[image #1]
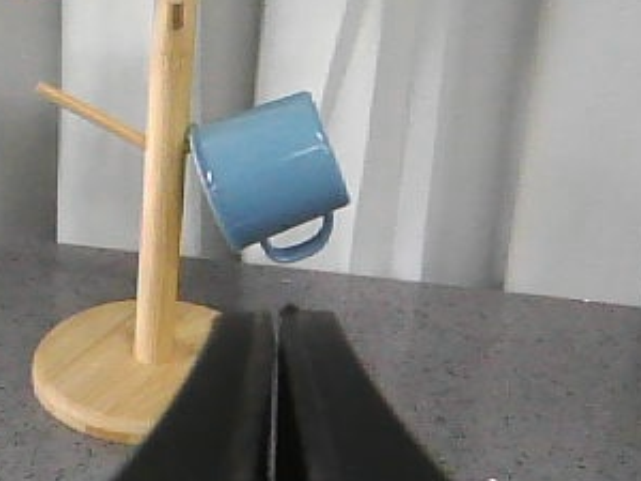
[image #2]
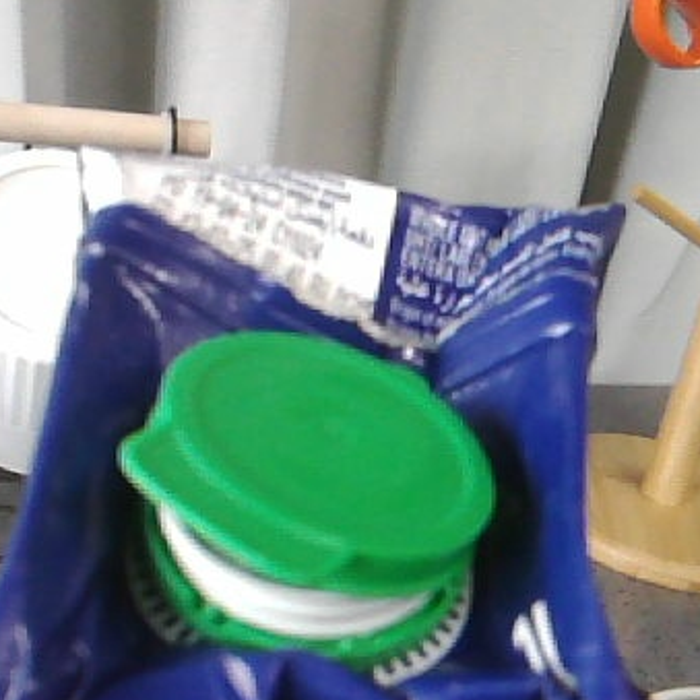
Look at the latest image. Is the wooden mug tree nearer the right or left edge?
Right.
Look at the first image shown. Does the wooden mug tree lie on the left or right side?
Left.
